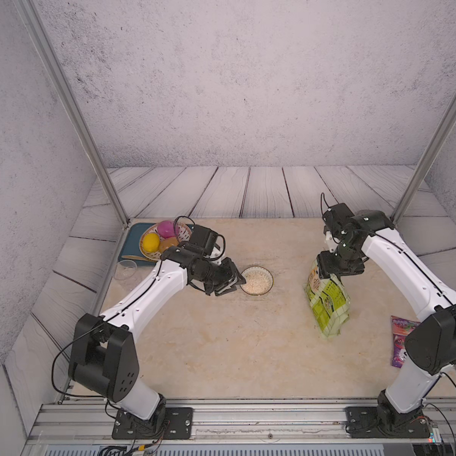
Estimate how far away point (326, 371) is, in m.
0.840
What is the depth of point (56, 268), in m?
0.820
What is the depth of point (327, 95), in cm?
88.8
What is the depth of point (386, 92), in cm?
88.1
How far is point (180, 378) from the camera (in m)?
0.831
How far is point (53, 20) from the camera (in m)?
0.740
